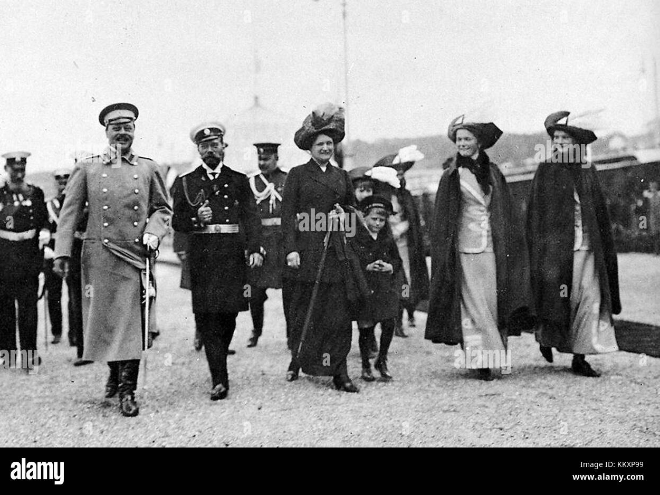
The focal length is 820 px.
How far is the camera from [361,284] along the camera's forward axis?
595cm

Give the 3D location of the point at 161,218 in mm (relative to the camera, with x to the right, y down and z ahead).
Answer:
(-1110, -192, 5414)

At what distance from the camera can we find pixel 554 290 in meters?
6.32

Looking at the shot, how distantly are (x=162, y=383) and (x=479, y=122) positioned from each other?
3079mm

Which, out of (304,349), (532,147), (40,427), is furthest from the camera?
(532,147)

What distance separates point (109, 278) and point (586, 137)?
366 cm

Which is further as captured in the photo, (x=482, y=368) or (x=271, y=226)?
(x=271, y=226)

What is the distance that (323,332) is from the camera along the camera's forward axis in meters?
5.92

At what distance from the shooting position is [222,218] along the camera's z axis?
5658mm

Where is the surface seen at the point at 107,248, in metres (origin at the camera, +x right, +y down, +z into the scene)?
(-1.42, 0.01, 5.26)

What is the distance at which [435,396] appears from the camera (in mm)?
5588

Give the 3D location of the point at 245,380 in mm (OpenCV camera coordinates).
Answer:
(-648, 1013, 6291)

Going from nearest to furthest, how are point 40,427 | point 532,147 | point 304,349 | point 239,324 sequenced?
point 40,427, point 304,349, point 532,147, point 239,324

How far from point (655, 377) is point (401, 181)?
2927 millimetres

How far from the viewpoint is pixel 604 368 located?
639 cm

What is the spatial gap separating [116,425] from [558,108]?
4.08 meters

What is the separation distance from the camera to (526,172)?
13.0 m

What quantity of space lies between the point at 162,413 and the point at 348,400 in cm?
122

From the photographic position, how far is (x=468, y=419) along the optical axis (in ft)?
16.4

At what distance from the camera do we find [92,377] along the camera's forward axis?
645 cm

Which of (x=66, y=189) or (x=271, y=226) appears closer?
(x=66, y=189)

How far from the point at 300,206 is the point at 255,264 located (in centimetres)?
60
